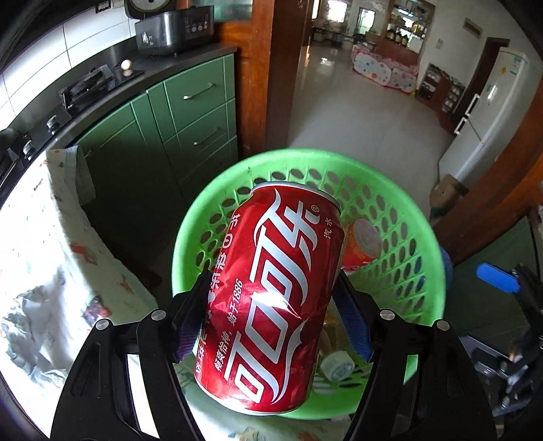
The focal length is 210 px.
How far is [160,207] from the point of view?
75.8 centimetres

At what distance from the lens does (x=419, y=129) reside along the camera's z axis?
1.875m

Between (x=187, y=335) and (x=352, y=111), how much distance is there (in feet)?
7.324

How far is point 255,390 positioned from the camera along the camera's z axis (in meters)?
0.063

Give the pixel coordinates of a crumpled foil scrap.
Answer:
(24, 326)

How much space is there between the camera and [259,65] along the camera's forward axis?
66.3 cm

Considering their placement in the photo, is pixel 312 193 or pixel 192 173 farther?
pixel 192 173

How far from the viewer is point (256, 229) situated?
89mm

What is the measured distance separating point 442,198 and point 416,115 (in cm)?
177.1

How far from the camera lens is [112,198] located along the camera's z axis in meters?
0.516

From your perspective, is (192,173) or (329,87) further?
(329,87)

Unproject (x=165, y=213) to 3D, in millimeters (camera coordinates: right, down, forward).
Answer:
(-460, -26, 808)

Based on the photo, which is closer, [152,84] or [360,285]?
[360,285]

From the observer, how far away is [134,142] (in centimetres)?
49.8

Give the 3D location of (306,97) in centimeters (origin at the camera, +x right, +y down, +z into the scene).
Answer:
(33.9, -124.2, 186.2)

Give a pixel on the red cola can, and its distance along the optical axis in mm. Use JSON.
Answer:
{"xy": [272, 299], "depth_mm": 77}

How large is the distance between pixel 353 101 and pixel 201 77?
1.965m

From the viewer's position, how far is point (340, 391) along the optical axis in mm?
124

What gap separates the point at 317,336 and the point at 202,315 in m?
0.054
